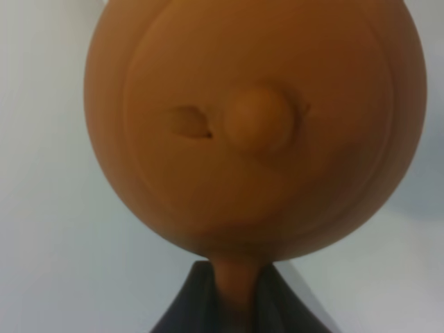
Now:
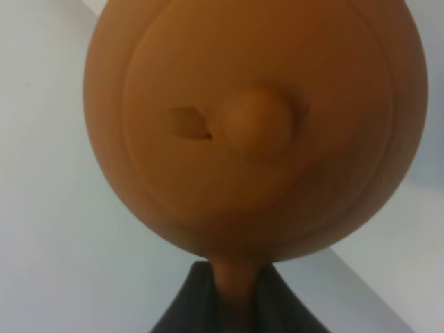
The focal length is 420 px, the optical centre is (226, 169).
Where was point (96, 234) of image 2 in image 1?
[32, 184]
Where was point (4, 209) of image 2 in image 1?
out of view
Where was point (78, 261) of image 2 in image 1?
[7, 209]
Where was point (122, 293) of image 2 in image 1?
[50, 250]
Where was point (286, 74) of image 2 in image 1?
[301, 15]
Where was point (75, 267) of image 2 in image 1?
[2, 215]
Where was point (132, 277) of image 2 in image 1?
[64, 236]
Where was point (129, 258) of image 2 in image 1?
[63, 215]
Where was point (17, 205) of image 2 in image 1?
out of view
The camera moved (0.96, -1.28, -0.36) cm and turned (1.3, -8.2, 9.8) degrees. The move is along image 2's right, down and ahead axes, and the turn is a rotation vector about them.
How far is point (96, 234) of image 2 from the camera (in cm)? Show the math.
Match in image 1: (32, 184)
Lens distortion: small
Corrected for the turn = (32, 184) rotated by (-1.3, 8.2, -9.8) degrees = (106, 219)
Shift in y = 219 - 234 = -15 px
Pixels from centre = 219 - 169 = 50 px
Depth = (focal length * move down - pixels from centre * move ahead) / shift = (420 * (-1.28) - 50 * (-0.36)) / (-15) = (-537.6 - (-18)) / (-15) = -519.6 / (-15) = 34.6 cm
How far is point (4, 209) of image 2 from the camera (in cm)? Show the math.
Match in image 1: out of view, so can't triangulate
Depth ≈ 32.4 cm
